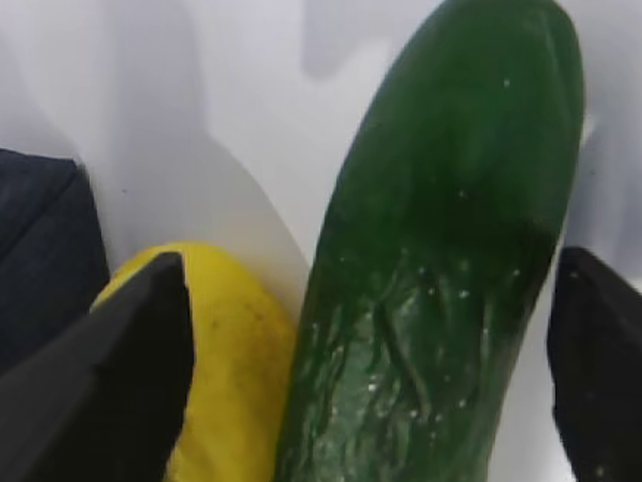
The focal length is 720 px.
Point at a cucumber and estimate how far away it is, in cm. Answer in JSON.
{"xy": [444, 265], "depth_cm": 10.6}
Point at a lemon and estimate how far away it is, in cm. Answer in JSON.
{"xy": [229, 397], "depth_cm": 15.1}
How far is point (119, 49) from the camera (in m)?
0.211
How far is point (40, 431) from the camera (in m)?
0.071
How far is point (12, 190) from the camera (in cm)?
21.1
